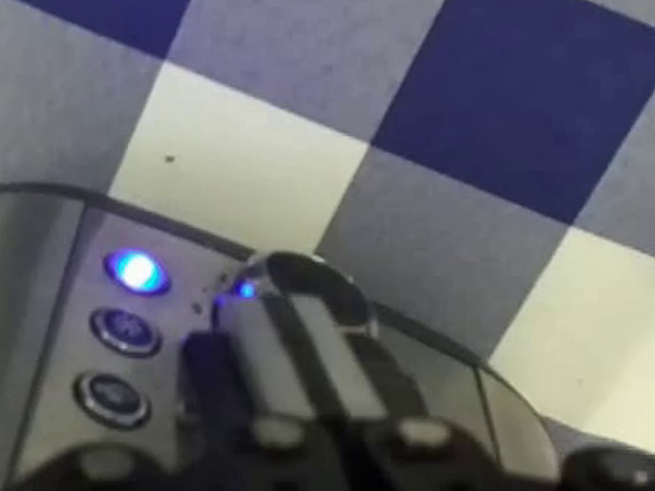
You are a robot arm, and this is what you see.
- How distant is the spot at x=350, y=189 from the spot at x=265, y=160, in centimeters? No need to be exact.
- 2 cm.
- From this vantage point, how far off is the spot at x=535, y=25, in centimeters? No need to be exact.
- 24 cm.
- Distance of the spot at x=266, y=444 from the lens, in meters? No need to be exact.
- 0.13 m.
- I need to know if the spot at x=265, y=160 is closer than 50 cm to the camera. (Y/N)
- Y.
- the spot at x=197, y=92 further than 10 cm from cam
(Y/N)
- Y.
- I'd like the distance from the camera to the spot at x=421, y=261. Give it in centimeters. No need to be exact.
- 25 cm.
